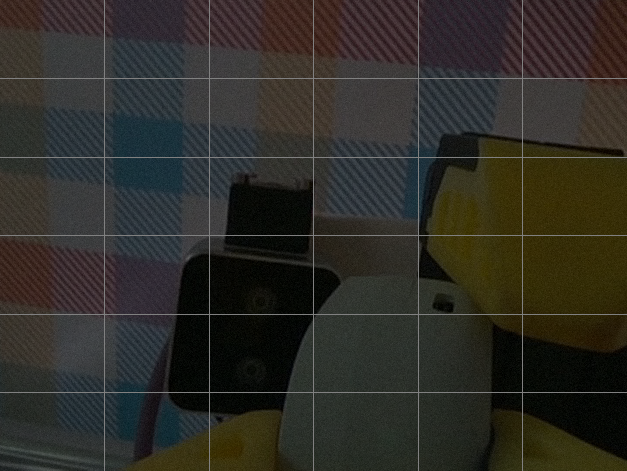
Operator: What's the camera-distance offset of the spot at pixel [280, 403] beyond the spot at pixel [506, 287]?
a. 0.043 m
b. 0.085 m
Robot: b
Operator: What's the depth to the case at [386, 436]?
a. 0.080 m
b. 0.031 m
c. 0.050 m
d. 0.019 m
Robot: a
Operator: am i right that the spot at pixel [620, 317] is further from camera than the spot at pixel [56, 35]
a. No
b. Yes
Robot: a
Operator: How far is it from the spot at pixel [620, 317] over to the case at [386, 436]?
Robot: 0.033 m
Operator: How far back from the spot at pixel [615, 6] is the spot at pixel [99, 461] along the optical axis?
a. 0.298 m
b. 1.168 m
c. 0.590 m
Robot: a
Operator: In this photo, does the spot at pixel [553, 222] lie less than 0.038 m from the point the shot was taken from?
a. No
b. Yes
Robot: a
